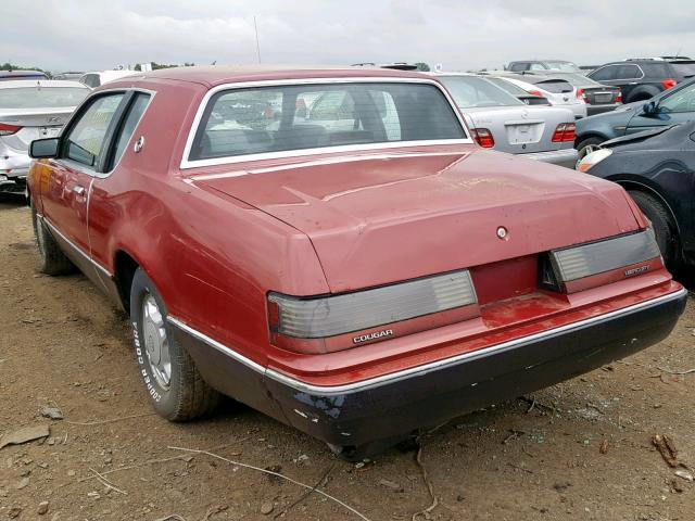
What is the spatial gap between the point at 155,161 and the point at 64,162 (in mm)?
1668

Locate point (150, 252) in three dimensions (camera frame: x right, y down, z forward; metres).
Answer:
(-0.83, -0.03, 2.93)

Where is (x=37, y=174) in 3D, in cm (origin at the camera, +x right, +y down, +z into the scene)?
(-230, -64, 512)

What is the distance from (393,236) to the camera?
7.51ft

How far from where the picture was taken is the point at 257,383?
2.33m

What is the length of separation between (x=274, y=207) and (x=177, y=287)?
1.82ft

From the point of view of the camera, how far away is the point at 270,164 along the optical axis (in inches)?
123

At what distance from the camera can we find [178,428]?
3.18 meters

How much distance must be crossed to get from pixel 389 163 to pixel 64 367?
2.18 m

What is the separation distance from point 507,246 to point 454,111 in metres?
1.68

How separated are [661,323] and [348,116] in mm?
1771

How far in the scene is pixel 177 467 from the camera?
113 inches

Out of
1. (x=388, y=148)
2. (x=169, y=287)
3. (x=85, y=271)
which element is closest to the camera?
(x=169, y=287)

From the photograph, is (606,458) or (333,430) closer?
(333,430)

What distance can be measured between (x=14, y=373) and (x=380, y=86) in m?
2.55

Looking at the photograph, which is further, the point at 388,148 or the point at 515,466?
the point at 388,148

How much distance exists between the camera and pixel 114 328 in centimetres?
448

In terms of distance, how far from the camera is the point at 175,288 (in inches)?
108

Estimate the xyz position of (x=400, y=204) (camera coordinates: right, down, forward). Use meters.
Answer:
(0.19, -0.20, 2.47)

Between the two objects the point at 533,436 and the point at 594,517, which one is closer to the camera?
the point at 594,517

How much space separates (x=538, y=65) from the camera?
22.1 meters

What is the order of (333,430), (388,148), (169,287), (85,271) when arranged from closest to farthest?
(333,430), (169,287), (388,148), (85,271)

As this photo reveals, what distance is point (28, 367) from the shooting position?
12.8 ft
